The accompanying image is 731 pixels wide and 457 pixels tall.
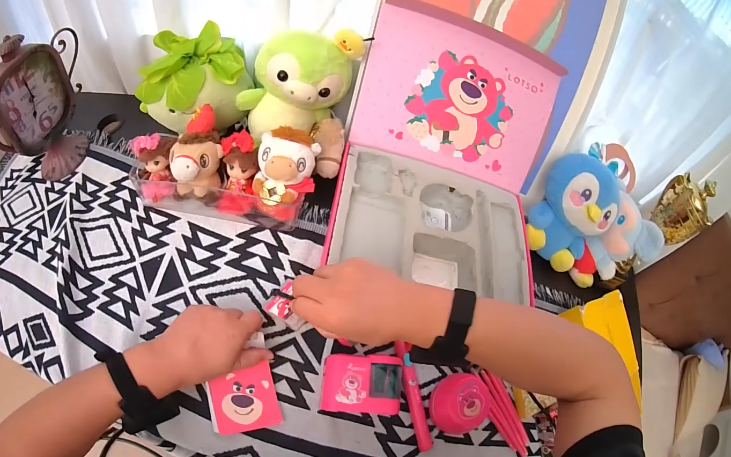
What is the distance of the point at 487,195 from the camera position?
0.530 meters

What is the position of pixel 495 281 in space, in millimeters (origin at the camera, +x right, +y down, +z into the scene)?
(191, 72, 450)

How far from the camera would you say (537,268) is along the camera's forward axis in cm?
56.1

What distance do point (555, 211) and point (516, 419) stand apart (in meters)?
0.345

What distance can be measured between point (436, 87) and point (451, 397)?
16.90 inches

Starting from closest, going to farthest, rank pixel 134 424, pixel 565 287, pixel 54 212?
pixel 134 424 → pixel 54 212 → pixel 565 287

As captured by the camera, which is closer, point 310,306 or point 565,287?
point 310,306

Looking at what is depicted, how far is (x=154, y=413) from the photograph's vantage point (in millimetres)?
255

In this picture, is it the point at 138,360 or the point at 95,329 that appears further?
the point at 95,329

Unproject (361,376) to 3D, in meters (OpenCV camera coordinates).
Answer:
(-0.001, 0.165, 0.346)

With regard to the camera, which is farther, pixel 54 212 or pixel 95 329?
pixel 54 212

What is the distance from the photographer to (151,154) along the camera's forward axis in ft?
1.291

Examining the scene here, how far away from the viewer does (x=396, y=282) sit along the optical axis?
0.307 metres

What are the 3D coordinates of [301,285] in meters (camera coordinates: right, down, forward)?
(-0.065, 0.057, 0.327)

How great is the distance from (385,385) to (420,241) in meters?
0.215

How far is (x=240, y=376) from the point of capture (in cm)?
34.4

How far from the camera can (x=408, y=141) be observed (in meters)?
0.508

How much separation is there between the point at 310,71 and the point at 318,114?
112 millimetres

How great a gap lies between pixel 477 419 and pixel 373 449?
13.9 cm

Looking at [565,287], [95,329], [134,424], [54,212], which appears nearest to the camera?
[134,424]

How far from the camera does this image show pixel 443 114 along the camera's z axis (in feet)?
1.590

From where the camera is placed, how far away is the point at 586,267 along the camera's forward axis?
551mm

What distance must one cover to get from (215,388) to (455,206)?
17.67 inches
